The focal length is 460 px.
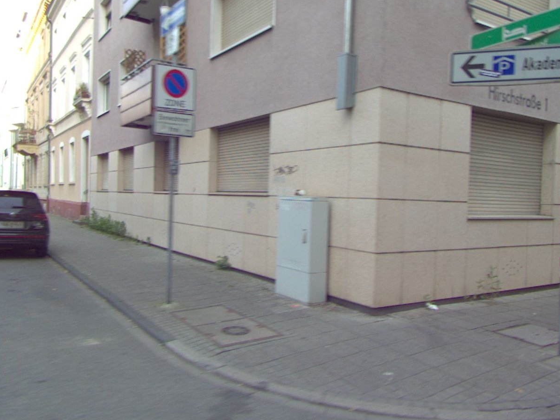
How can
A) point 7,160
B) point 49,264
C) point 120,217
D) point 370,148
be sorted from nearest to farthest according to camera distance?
1. point 370,148
2. point 49,264
3. point 120,217
4. point 7,160

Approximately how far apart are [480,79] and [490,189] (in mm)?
3235

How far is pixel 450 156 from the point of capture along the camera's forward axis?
6733mm

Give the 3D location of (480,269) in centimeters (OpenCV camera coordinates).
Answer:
(299, 85, 728)

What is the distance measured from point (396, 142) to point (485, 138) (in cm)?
234

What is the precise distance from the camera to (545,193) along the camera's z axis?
851 cm

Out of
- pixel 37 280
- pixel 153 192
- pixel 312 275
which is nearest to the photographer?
pixel 312 275

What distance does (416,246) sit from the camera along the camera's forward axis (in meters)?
6.41

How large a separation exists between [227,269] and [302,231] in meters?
2.68

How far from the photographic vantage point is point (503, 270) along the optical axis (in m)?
7.69

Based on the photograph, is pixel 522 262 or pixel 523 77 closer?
pixel 523 77

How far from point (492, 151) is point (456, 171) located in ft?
4.54

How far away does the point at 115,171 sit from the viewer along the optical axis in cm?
1474

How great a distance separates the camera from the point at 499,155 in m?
7.90

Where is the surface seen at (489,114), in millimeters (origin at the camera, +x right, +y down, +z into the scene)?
(3300, -1460, 7664)

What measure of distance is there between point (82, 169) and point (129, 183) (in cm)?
664

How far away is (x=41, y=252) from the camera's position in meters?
10.8

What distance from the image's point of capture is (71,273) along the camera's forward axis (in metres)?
8.35

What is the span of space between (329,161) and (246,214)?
2312mm

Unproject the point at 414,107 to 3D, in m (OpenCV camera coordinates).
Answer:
(1.75, -1.30, 6.26)

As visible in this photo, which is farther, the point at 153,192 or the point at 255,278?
the point at 153,192

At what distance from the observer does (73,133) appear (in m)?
20.5

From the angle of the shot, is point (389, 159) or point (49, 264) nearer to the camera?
point (389, 159)
